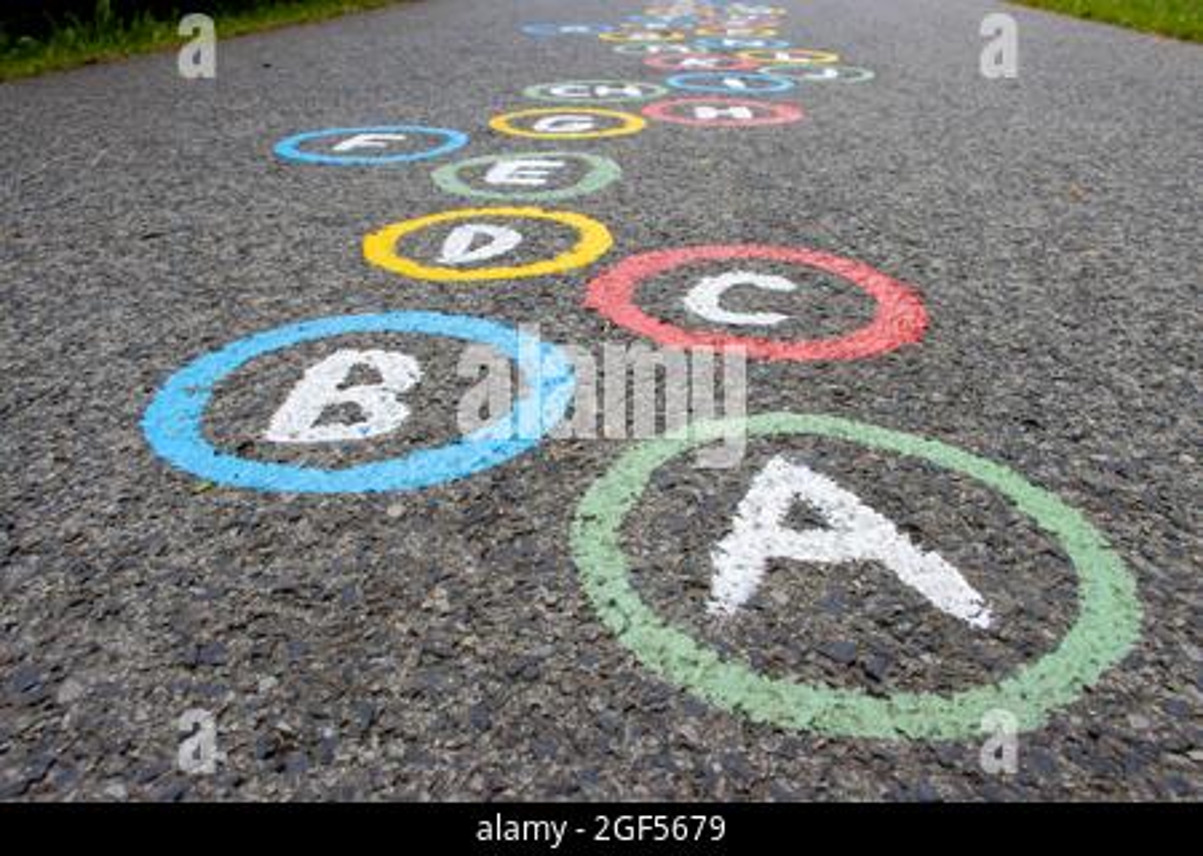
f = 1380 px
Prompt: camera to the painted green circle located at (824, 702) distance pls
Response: Estimated at 77.7 centimetres.

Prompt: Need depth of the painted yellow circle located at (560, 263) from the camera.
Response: Around 131.4 centimetres.

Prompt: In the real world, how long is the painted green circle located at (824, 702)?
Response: 33.0 centimetres or so.

